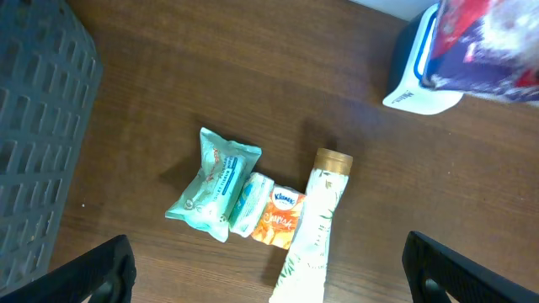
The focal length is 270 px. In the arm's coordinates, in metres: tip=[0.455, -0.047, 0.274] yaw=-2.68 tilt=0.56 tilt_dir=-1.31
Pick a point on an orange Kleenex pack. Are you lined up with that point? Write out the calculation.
Orange Kleenex pack: at (274, 231)
Where the gripper would land: (243, 198)
Offset right in the image: about 0.040 m
Offset up in the image: about -0.043 m
Image right, in the arm's axes = (cos(yaw), sin(yaw)) = (cos(-2.68), sin(-2.68)) = (-0.895, -0.445)
Image up, in the arm's axes = (-sin(yaw), cos(yaw)) = (0.445, -0.895)
Move = offset right * image right + offset up * image up = 0.040 * (-0.895, -0.445) + (-0.043) * (0.445, -0.895) = (-0.055, 0.021) m
Target = tip + move = (0.455, -0.047) + (-0.055, 0.021) = (0.400, -0.026) m
Length of the move = sqrt((-0.055)^2 + 0.021^2) = 0.059 m
Lined up (within 0.02 m)? 0.059 >= 0.02, so no
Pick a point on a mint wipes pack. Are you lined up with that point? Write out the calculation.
Mint wipes pack: at (203, 207)
Where the gripper would land: (243, 198)
Offset right in the image: about -0.047 m
Offset up in the image: about -0.011 m
Image right, in the arm's axes = (cos(yaw), sin(yaw)) = (cos(-2.68), sin(-2.68)) = (-0.895, -0.445)
Image up, in the arm's axes = (-sin(yaw), cos(yaw)) = (0.445, -0.895)
Move = offset right * image right + offset up * image up = -0.047 * (-0.895, -0.445) + (-0.011) * (0.445, -0.895) = (0.037, 0.031) m
Target = tip + move = (0.455, -0.047) + (0.037, 0.031) = (0.492, -0.016) m
Length of the move = sqrt(0.037^2 + 0.031^2) = 0.048 m
Lined up (within 0.02 m)? 0.048 >= 0.02, so no
